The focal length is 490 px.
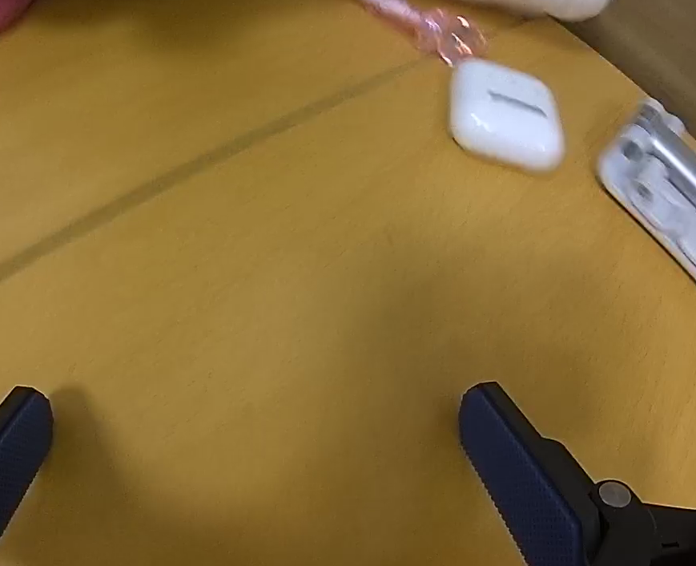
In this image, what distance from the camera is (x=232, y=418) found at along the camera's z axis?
4.35 inches

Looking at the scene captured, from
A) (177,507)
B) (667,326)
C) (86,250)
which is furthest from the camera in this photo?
(667,326)

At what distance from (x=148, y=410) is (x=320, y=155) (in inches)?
3.64

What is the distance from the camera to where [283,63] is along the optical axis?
17.2cm

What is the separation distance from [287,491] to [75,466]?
1.96 inches

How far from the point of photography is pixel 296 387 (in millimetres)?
117

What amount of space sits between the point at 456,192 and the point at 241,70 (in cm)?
8.9

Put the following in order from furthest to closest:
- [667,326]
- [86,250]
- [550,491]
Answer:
[667,326]
[86,250]
[550,491]

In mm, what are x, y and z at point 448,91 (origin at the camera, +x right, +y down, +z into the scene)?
(42, -73, 181)

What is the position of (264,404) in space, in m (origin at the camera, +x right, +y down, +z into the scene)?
(-0.019, 0.029, 0.114)

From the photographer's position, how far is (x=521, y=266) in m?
0.146

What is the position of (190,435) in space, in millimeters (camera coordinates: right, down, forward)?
(-35, 36, 107)

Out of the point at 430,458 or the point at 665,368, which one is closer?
the point at 430,458

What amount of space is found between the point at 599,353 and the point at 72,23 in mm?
240

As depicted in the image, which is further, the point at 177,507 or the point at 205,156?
the point at 205,156

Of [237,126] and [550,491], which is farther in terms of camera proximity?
[237,126]

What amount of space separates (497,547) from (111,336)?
0.111 metres

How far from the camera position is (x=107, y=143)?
14.1 centimetres

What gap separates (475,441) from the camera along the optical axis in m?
0.107

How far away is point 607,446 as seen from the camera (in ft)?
0.404

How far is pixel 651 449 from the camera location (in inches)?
4.93

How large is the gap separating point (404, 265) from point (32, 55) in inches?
6.67

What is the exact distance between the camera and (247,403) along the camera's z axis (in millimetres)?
113
